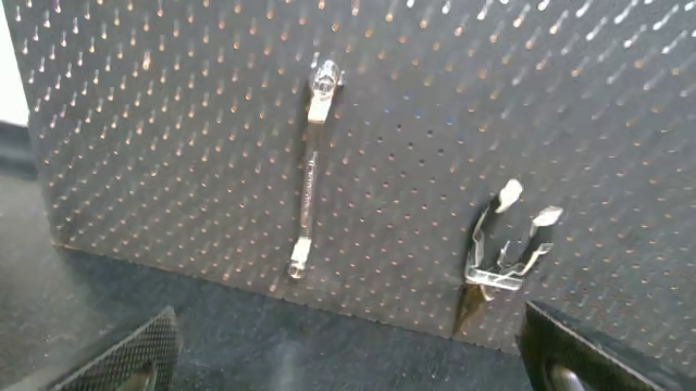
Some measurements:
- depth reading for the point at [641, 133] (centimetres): 26.8
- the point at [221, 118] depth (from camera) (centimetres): 31.1
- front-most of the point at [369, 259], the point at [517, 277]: point at [517, 277]
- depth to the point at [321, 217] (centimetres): 33.8
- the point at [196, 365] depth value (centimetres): 30.5
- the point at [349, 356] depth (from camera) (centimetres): 33.9
